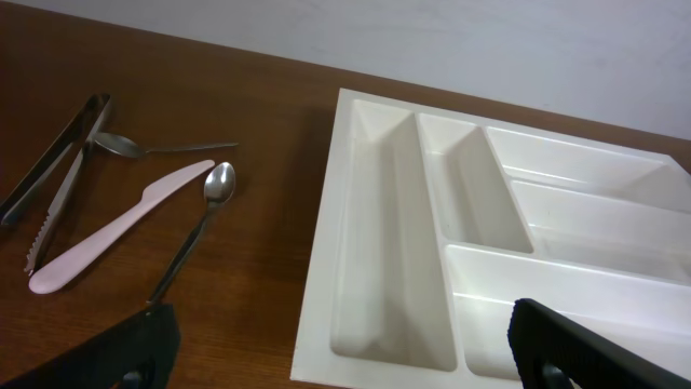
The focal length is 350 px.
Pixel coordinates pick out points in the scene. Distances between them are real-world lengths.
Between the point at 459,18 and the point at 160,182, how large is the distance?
0.484m

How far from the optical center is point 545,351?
0.261ft

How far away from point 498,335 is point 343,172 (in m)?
0.174

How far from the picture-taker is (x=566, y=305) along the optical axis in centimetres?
28.7

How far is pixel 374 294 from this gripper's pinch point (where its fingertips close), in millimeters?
183

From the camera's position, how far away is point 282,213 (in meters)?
0.318

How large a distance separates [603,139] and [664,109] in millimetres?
152

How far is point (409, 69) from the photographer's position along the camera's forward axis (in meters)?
0.593

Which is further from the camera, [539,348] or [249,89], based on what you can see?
[249,89]

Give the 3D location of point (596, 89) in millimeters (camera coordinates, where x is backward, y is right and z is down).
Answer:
(-598, 430, -183)

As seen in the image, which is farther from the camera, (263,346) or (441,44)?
(441,44)

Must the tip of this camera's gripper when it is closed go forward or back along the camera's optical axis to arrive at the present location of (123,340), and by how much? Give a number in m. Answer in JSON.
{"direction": "back", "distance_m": 0.022}

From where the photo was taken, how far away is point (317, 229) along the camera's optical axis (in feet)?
0.783

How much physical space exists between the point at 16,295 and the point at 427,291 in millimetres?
268

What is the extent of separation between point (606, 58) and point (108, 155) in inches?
28.14

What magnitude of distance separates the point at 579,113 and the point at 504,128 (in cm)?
31.7

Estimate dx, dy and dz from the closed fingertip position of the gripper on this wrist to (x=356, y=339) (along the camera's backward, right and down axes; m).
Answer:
(-0.146, 0.008, 0.066)

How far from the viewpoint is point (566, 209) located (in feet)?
1.191

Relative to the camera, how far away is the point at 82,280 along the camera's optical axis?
236 mm

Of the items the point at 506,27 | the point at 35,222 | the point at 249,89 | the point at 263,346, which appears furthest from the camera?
the point at 506,27

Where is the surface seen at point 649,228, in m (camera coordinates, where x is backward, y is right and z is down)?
(-0.370, 0.323, 0.035)

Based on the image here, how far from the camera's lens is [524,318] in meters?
0.089

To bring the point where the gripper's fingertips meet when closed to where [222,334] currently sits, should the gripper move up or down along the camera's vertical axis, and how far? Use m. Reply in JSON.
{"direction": "down", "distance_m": 0.057}

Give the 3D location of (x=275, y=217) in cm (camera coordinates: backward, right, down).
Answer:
(-31.3, -6.4, 2.0)

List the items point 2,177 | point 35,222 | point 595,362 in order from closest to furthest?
point 595,362
point 35,222
point 2,177

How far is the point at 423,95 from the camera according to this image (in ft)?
1.878

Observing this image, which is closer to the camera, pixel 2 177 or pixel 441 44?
pixel 2 177
